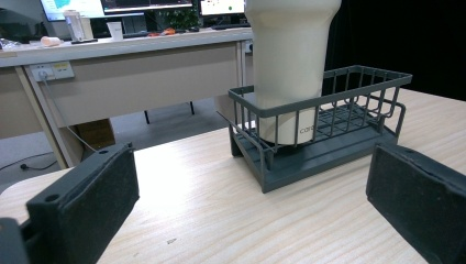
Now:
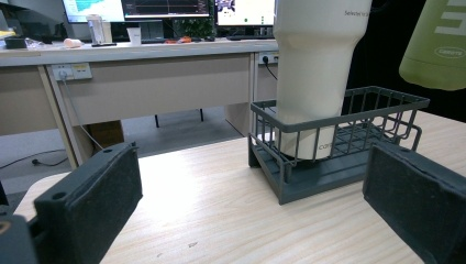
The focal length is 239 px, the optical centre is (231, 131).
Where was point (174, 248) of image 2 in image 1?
[151, 246]
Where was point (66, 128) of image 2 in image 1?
[52, 130]
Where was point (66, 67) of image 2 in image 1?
[46, 67]
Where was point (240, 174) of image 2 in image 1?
[223, 164]
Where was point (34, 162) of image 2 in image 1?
[23, 167]
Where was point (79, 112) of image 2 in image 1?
[64, 113]
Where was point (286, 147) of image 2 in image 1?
[267, 134]
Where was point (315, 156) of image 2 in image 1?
[297, 141]
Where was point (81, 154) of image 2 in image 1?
[71, 156]
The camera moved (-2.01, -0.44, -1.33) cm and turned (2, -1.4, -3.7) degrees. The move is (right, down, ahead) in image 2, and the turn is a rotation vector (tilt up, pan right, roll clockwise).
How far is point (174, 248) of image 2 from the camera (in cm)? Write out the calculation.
In image 1: (151, 246)
Lens distortion: small
Without the rotation = (151, 246) rotated by (-2, 1.4, 3.7) degrees = (149, 250)
Disparity in x = 149 - 174 = -25 px
Pixels from centre = 149 - 231 = -82 px
Depth = (focal length · move right - pixels from centre · move ahead) / disparity = (239 · (-2.01) - (-82) · (-1.33)) / (-25) = (-480.39 - 109.06) / (-25) = -589.45 / (-25) = 23.6 cm
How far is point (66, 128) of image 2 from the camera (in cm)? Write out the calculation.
In image 1: (52, 130)
Lens distortion: small
Without the rotation = (52, 130) rotated by (-2, 1.4, 3.7) degrees = (61, 127)
Disparity in x = 61 - 66 = -5 px, too small to triangulate
Depth by eye ≈ 133.7 cm
